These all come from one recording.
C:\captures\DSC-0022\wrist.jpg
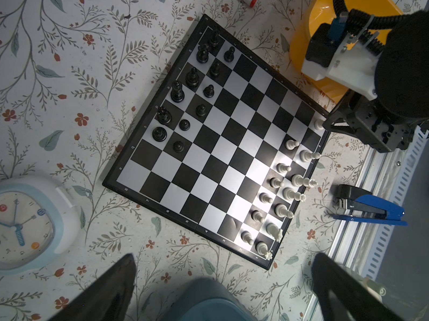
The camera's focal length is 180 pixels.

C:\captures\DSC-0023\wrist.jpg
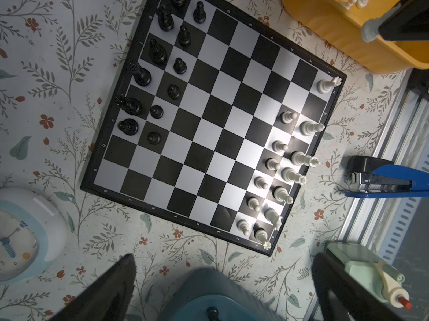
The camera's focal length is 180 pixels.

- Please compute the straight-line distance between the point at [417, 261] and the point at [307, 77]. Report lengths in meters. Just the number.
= 0.395
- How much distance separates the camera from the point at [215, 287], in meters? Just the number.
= 0.235
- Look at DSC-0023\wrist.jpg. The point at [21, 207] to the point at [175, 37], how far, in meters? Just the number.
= 0.262
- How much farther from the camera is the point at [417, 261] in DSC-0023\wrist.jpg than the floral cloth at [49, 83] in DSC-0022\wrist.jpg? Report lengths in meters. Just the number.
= 0.067
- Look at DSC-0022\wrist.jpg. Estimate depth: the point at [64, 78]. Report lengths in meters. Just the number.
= 0.260
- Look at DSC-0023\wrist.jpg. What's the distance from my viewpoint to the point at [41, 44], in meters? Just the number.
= 0.233
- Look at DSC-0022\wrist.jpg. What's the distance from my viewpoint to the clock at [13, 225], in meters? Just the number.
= 0.222
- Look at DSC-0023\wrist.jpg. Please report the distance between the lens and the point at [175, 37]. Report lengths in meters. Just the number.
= 0.230
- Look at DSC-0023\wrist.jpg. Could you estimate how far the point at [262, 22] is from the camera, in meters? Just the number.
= 0.253
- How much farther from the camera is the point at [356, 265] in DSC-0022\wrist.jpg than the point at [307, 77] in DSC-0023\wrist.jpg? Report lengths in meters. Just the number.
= 0.093
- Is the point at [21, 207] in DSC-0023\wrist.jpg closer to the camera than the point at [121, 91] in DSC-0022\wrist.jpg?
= Yes.
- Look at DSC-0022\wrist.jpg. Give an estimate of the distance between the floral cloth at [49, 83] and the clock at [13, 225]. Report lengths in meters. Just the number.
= 0.172
